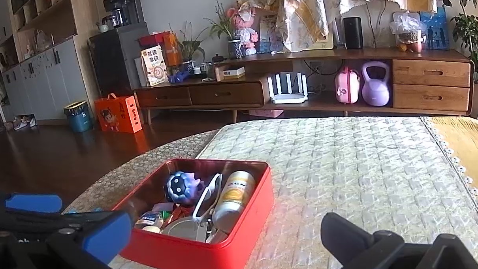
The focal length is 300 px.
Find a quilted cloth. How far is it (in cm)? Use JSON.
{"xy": [385, 173], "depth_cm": 44.3}
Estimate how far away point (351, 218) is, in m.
0.366
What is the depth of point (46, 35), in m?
3.050
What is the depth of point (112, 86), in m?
2.526
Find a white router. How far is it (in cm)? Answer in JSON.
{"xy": [277, 98], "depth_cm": 196.2}
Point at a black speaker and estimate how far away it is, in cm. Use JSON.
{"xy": [352, 27], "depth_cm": 167.0}
